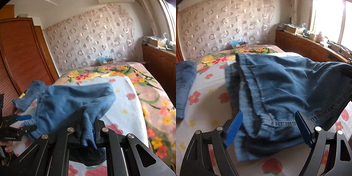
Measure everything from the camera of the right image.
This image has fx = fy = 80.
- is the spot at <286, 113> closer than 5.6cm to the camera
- No.
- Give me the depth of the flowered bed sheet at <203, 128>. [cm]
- About 12.7cm.
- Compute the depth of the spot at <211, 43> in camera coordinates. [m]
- About 1.350m.
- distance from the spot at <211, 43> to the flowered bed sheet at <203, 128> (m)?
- About 1.896m.
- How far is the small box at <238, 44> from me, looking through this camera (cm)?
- About 149.8cm.
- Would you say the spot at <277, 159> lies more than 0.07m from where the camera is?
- Yes.
